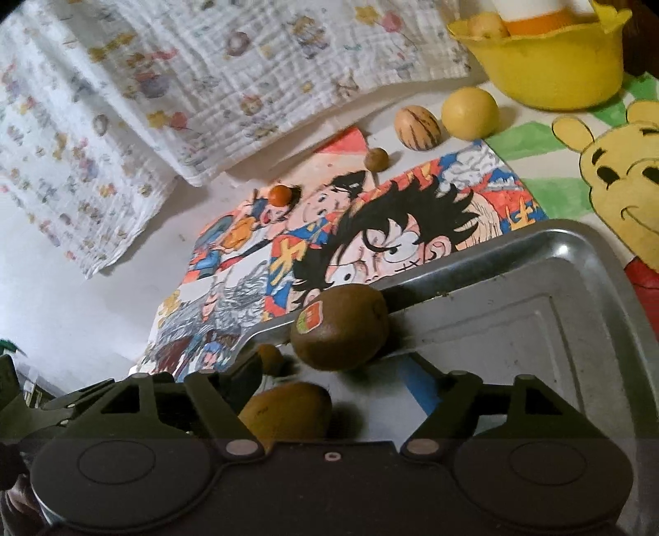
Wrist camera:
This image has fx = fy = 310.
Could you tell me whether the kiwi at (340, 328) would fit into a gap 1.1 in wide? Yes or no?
No.
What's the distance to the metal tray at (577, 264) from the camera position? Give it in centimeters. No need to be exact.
14 cm.
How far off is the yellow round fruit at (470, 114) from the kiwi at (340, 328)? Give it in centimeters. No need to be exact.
24 cm.
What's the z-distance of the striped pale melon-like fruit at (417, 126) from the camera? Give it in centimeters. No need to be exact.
28 cm.
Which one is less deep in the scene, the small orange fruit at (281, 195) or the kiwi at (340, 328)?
The kiwi.
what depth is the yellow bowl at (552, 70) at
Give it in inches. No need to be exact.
7 in.
